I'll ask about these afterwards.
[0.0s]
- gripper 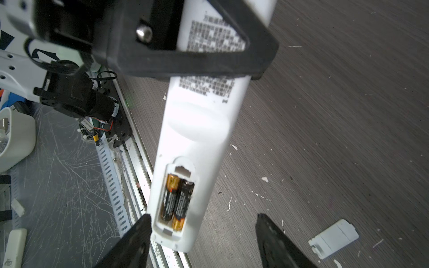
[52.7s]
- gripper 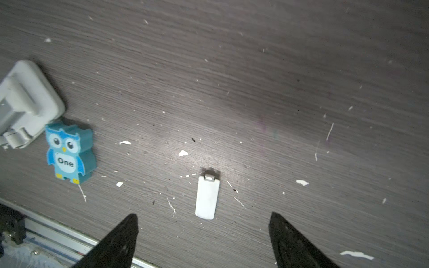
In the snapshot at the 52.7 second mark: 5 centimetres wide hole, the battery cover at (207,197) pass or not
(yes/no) Yes
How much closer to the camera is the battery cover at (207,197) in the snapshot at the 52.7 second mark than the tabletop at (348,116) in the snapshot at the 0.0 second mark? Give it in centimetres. 5.6
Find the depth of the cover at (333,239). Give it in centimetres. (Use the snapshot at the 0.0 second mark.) 21.3
